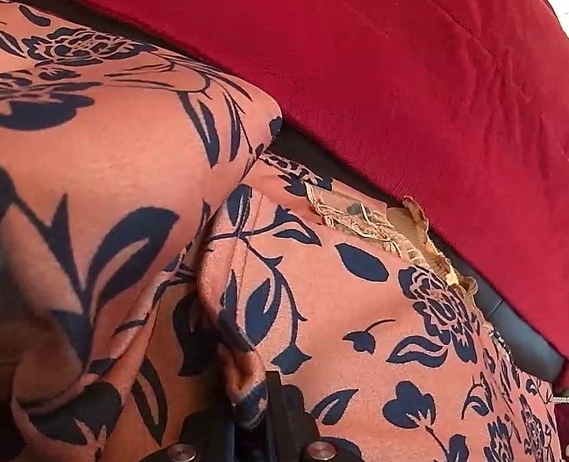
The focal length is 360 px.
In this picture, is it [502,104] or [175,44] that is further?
[502,104]

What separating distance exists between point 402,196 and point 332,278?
19.9cm

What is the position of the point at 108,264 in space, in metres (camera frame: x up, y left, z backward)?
(-0.006, 0.035, -0.065)

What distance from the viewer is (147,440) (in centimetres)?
8.0

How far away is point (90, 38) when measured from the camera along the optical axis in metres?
0.160

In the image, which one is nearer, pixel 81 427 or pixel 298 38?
pixel 81 427

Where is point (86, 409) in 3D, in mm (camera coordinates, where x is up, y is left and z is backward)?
(-40, 45, -65)

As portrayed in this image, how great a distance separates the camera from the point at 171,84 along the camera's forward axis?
0.111m

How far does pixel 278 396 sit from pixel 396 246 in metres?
0.165

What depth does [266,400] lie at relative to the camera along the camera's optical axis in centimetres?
9.4

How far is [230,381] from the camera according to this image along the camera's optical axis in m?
0.092

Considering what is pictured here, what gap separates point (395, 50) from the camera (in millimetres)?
314

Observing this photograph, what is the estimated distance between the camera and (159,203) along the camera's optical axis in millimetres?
75

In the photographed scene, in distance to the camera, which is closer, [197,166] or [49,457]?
[49,457]

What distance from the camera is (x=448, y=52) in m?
0.330

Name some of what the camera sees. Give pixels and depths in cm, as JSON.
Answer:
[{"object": "orange garment", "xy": [101, 171], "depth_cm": 6.4}, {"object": "red cloth", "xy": [358, 37], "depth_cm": 30.2}]

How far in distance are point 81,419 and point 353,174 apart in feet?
0.961

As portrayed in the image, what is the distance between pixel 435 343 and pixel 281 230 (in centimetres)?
9.8
